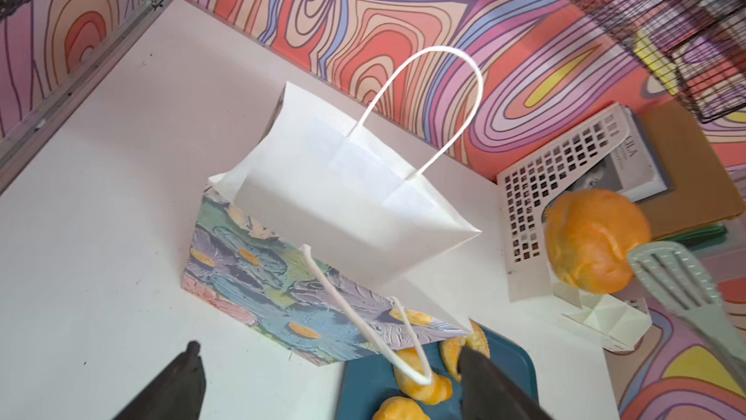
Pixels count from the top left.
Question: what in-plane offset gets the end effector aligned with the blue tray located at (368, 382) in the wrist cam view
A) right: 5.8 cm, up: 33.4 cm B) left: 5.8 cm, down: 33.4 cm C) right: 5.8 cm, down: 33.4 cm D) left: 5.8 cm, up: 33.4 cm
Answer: C) right: 5.8 cm, down: 33.4 cm

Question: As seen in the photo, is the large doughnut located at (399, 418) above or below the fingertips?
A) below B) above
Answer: A) below

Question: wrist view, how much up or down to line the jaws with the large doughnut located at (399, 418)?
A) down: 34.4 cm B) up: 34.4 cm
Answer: A) down: 34.4 cm

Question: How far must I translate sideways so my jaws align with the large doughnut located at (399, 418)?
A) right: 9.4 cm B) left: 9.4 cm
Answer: A) right: 9.4 cm

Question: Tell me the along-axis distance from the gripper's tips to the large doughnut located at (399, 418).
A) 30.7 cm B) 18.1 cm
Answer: B) 18.1 cm

